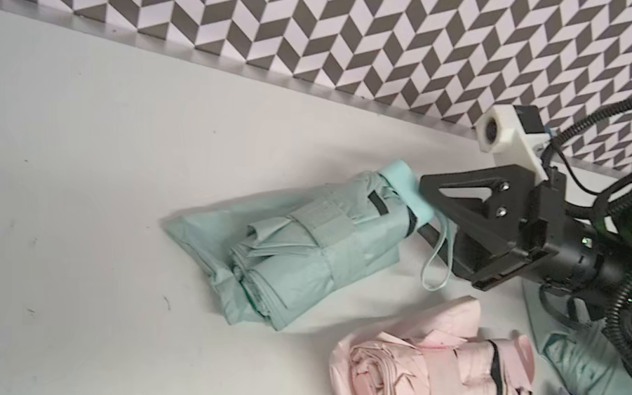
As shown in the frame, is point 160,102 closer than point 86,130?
No

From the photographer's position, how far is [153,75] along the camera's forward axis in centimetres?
41.6

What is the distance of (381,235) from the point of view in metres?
0.374

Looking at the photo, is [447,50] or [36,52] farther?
[447,50]

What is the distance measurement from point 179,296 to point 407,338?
0.173 meters

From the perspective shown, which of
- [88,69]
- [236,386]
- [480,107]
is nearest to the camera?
[236,386]

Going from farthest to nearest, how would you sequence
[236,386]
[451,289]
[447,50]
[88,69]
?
[447,50]
[451,289]
[88,69]
[236,386]

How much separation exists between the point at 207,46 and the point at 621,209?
1.221 ft

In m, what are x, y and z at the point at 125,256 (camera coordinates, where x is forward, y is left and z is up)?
(0.320, 0.132, -0.040)

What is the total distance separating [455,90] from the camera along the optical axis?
1.911 feet

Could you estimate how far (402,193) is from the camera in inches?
15.21

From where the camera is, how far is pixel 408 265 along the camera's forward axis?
0.437 m

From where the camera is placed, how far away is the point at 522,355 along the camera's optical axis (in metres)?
0.390

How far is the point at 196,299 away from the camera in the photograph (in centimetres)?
32.5

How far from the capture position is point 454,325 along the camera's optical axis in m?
0.378

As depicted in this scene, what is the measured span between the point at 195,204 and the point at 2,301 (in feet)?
0.477

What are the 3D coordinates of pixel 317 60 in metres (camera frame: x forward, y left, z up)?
(0.502, -0.002, 0.128)

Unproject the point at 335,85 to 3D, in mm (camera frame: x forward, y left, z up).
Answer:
(534, -22, 111)

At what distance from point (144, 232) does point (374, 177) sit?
0.187 m

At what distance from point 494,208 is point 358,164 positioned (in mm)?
162

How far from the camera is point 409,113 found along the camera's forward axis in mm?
592

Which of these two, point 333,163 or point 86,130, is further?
point 333,163

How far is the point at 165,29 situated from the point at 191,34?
24mm
